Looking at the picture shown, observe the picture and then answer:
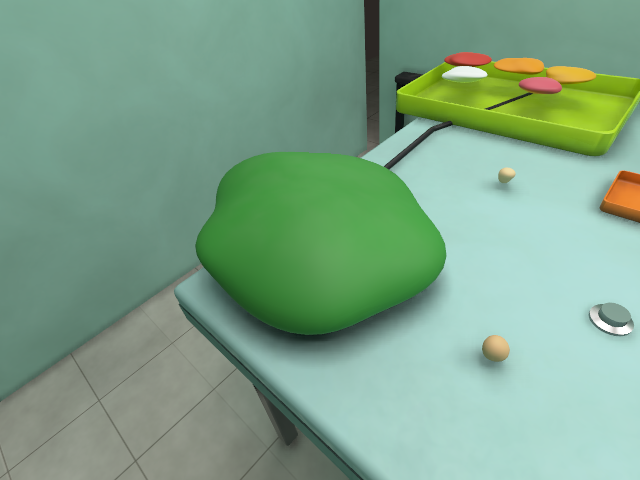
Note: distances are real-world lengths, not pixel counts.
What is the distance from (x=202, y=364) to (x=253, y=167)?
95.9 cm

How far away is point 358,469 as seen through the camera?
0.424m

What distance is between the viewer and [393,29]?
6.165 feet

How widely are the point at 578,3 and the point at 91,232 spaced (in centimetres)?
200.6

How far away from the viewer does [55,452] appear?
1188mm

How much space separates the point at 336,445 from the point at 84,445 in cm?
118.2

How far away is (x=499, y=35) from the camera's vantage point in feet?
5.144

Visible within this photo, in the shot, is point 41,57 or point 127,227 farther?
point 127,227

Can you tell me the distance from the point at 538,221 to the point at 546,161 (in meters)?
0.232

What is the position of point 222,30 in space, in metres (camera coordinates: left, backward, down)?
(0.382, -1.410, -0.821)

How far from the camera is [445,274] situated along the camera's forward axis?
613mm

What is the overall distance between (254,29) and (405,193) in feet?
4.083

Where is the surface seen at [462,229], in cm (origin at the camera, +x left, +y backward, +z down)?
(-27.4, -69.1, -2.0)

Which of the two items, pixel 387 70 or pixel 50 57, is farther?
pixel 387 70

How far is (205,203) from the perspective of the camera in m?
1.672

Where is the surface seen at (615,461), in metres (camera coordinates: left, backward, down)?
(-0.321, -0.392, 0.241)

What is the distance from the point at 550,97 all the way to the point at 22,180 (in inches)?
64.22

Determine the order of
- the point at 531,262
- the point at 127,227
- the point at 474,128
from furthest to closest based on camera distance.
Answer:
the point at 127,227, the point at 474,128, the point at 531,262

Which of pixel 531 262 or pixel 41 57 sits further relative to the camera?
pixel 41 57

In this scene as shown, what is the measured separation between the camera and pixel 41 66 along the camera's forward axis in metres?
1.058

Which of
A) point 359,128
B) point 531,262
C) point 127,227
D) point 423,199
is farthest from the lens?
point 359,128

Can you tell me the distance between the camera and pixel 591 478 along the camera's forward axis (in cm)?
38.3

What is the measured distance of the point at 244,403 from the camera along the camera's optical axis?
1.242m
